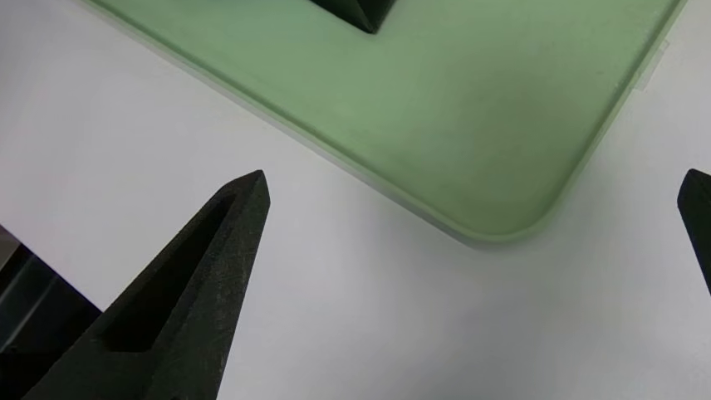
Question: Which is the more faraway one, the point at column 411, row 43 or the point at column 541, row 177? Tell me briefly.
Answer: That's the point at column 411, row 43.

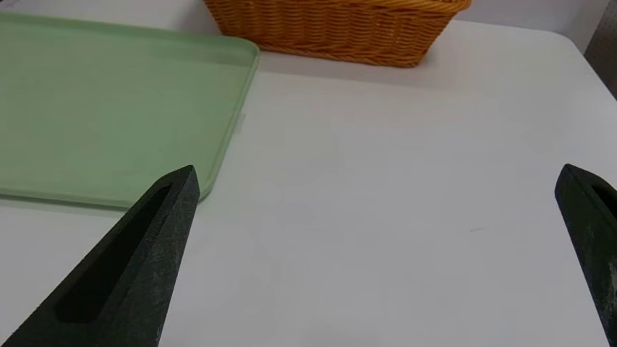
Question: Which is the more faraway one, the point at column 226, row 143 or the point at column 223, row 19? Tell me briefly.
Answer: That's the point at column 223, row 19.

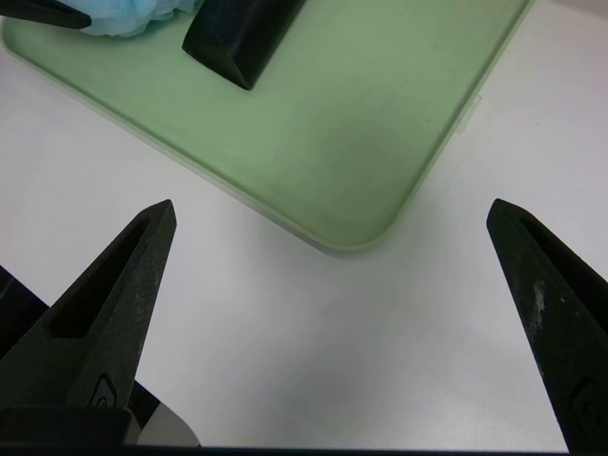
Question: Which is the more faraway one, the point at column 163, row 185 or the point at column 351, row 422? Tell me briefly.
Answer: That's the point at column 163, row 185.

